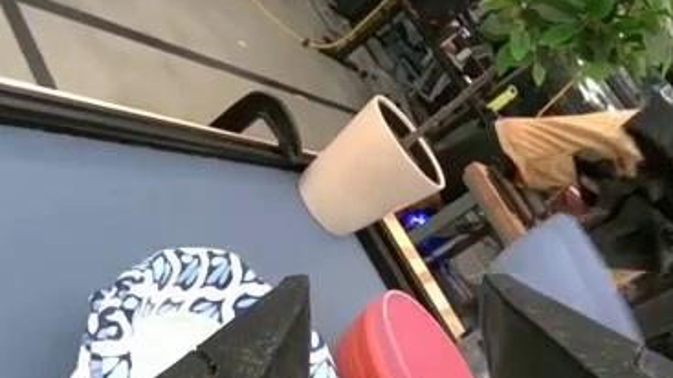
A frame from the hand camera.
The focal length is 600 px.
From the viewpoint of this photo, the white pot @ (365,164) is 67 cm away.
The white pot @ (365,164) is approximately 16 cm in width.
